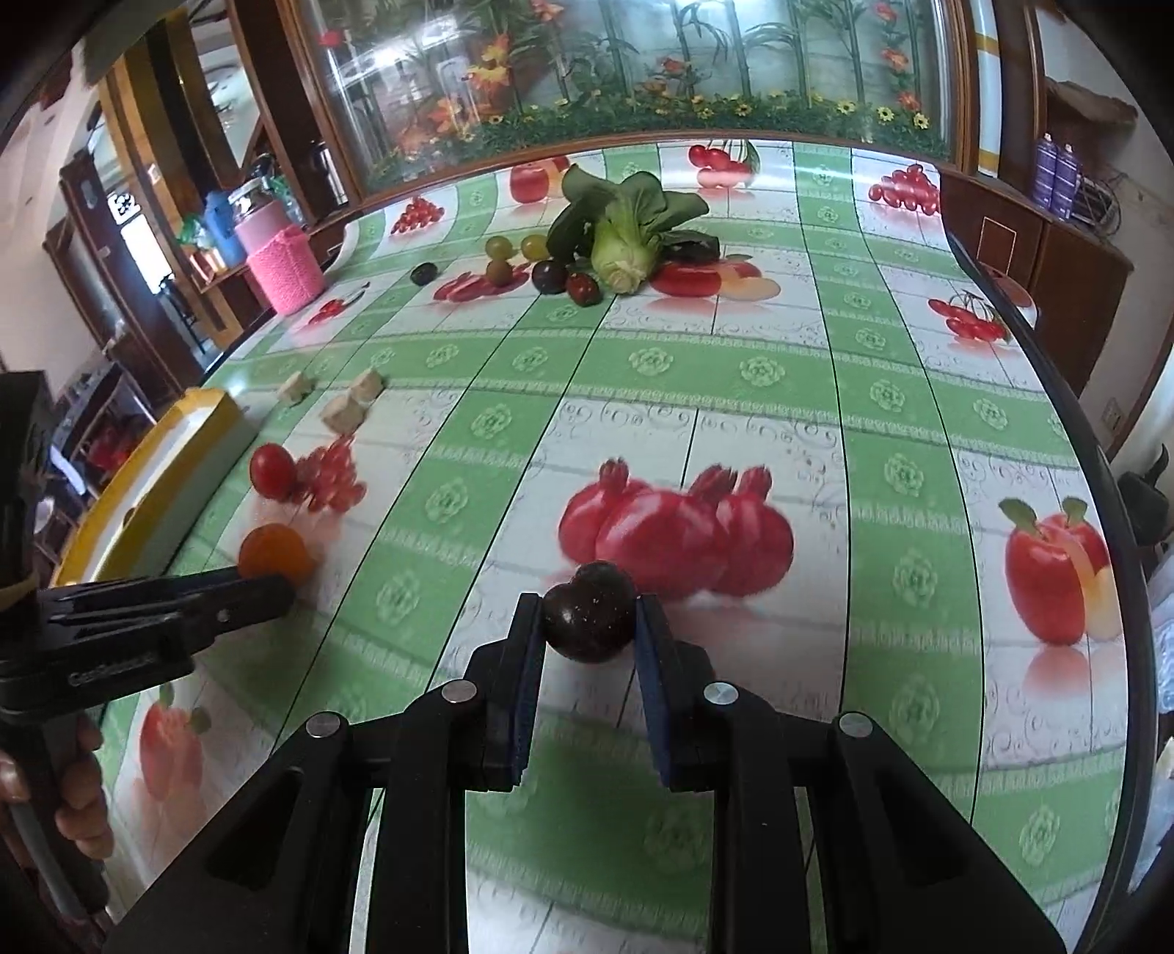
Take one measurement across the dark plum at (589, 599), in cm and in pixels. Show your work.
Physical size ≈ 2.7 cm
Edge pixels: (589, 563), (589, 663)
Size in pixels = 663 - 563 = 100 px
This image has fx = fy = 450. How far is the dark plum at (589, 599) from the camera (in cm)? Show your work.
Distance = focal length · physical size / size in pixels = 450 · 2.7 / 100 = 12.2 cm
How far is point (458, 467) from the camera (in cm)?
20.5
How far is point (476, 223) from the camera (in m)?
0.445
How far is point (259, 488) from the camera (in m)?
0.208
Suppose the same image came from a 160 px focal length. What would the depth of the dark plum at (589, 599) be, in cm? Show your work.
Distance = focal length · physical size / size in pixels = 160 · 2.7 / 100 = 4.3 cm
